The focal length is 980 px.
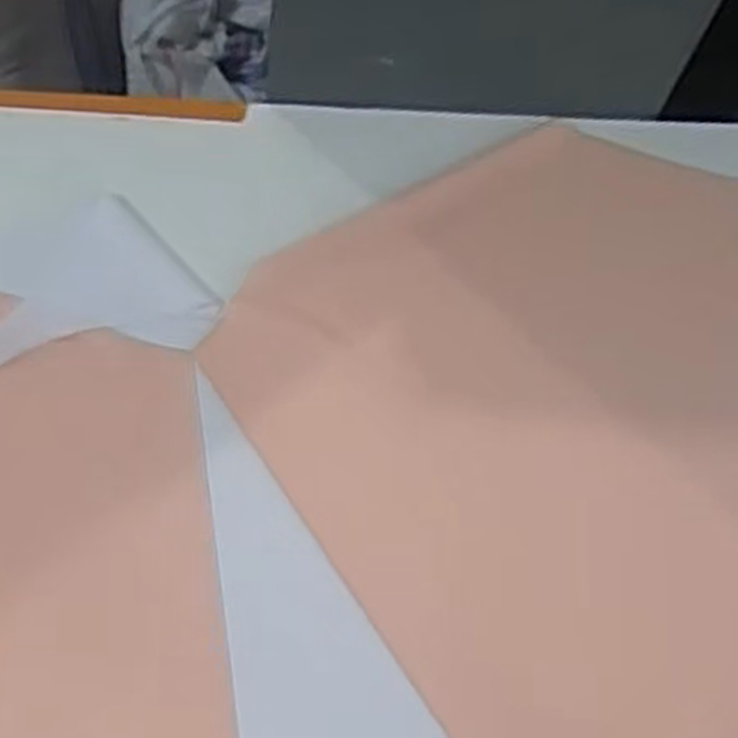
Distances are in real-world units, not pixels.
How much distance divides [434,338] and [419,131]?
0.656ft

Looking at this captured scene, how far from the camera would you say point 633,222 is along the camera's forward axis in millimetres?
807

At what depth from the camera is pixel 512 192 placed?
81.9 cm

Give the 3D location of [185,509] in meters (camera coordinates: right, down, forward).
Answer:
(-0.130, 0.100, 0.678)

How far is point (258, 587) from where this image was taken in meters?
0.636

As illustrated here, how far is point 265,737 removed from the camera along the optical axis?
59.1 cm

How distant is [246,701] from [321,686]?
0.050 metres

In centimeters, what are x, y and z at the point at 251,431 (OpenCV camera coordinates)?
(-8.8, 4.8, 71.5)

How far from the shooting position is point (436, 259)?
0.776 metres

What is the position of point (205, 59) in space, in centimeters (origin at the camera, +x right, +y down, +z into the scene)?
(-26.8, -47.4, 161.2)

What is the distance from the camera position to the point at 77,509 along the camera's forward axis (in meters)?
0.655

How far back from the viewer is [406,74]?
0.880 m

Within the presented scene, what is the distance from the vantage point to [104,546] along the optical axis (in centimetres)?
65.3

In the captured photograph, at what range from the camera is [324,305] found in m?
0.758
